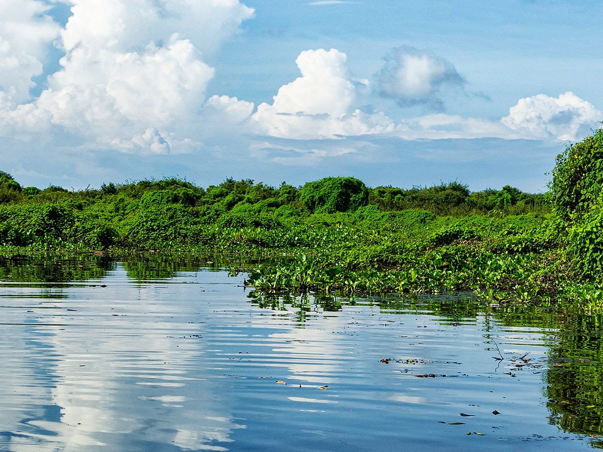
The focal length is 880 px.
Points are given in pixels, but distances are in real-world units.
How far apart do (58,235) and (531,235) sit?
2158cm

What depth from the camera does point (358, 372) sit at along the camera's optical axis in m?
7.44

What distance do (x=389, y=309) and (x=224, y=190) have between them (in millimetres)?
48766

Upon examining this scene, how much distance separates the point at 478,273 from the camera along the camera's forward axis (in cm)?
1708

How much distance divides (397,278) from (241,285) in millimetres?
3315

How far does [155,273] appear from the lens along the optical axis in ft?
70.7

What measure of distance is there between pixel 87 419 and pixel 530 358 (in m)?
4.53

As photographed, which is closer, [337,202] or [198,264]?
[198,264]

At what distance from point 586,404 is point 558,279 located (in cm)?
924

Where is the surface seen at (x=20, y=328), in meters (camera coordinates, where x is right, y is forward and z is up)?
(-3.35, 10.33, -1.22)

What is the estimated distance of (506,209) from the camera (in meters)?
49.4

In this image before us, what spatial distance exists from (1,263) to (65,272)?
4.38 m

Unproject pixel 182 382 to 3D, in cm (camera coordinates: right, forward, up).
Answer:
(-94, 686, -123)

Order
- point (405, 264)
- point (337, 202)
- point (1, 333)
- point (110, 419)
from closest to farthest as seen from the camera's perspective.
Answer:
point (110, 419) → point (1, 333) → point (405, 264) → point (337, 202)

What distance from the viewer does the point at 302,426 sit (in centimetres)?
543

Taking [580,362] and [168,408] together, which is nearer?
[168,408]

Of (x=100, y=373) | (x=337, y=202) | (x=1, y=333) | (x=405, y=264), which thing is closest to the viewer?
(x=100, y=373)

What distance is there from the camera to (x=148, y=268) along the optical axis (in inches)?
920

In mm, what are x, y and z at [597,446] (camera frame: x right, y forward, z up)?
(1688, 5091, -1258)

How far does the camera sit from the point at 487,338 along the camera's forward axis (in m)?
9.87

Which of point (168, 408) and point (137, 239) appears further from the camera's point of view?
point (137, 239)

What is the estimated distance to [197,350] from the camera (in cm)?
872

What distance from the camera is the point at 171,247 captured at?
114ft
